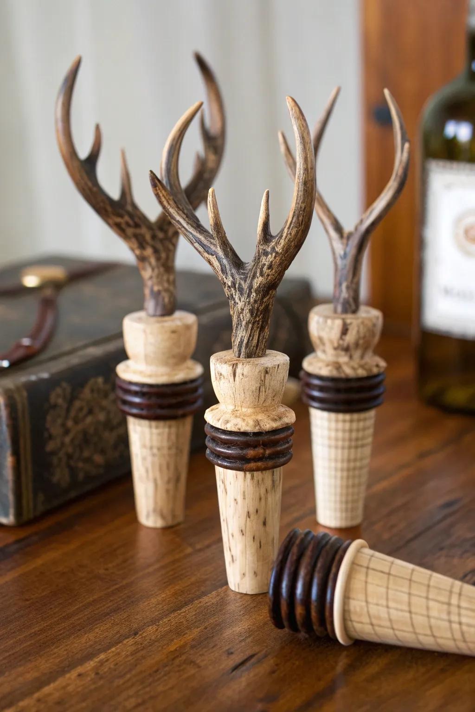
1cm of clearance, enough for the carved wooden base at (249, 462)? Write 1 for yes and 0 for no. 0
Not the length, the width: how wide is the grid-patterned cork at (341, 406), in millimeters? Roughly 25mm
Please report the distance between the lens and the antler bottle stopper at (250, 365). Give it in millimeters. Roughly 408mm
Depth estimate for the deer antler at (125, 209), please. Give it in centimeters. Roughly 45.9cm
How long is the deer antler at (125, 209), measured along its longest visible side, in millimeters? Roughly 93mm
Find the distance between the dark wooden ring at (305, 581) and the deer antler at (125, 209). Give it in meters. Roughly 0.144m
